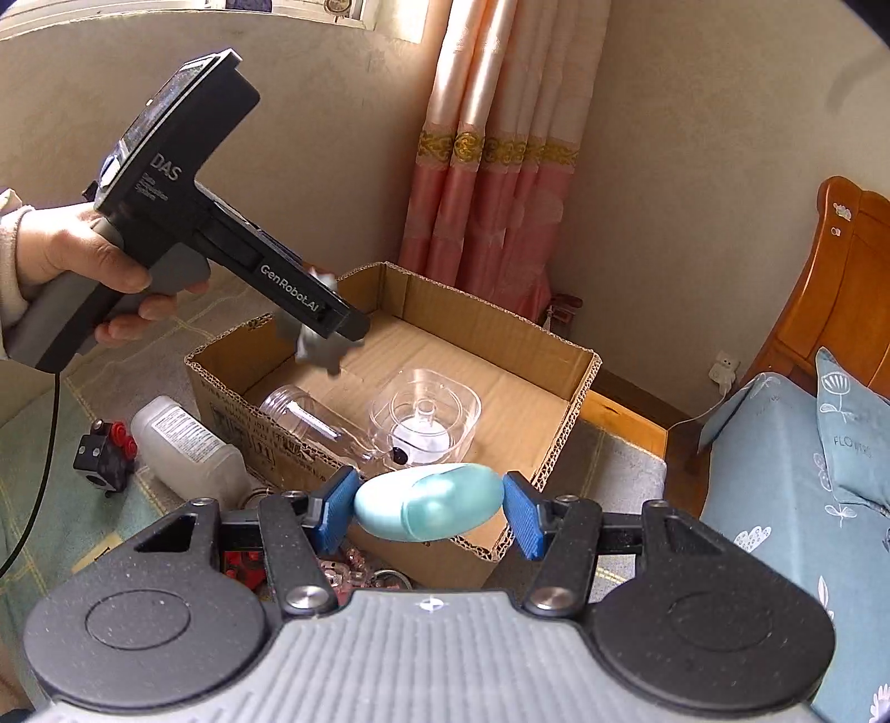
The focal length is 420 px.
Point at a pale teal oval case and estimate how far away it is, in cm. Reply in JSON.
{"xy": [431, 501], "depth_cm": 11.6}
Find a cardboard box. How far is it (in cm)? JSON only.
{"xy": [557, 401], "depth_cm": 40.9}
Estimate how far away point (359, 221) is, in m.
0.679
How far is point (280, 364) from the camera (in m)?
0.369
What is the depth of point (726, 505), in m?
0.731
